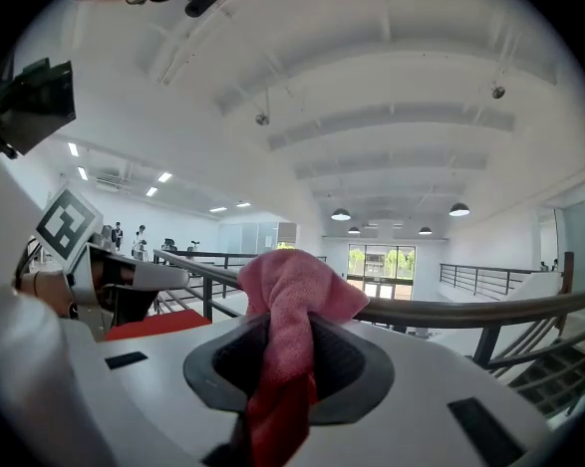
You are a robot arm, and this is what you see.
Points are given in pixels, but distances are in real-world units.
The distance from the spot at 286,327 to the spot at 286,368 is 2.4 cm.
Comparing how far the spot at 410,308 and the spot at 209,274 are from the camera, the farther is the spot at 209,274.
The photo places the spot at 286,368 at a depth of 6.5 cm.
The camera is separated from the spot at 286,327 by 8.2 cm.
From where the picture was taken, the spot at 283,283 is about 10.6 cm away.
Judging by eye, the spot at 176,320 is 55.5 cm from the camera.
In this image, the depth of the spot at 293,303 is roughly 9.4 cm.
